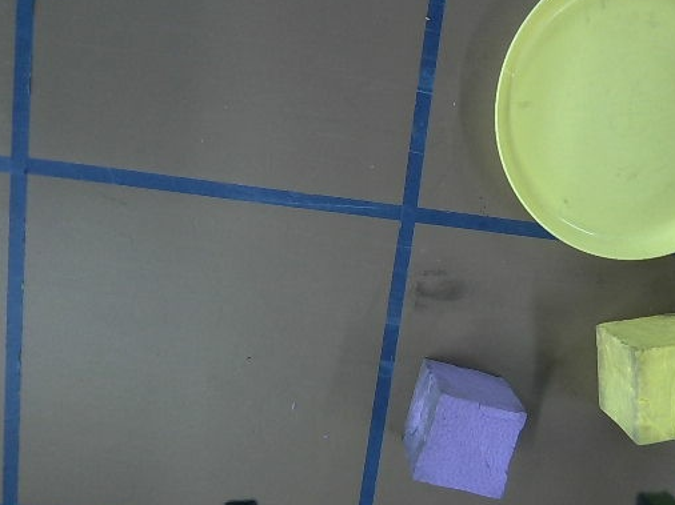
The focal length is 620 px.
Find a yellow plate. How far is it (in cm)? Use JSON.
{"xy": [640, 107], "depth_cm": 39.4}
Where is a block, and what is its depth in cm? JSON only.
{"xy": [662, 364], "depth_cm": 36.9}
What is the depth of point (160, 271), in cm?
39.6
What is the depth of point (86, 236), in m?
0.39
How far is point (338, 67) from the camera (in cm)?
37.9
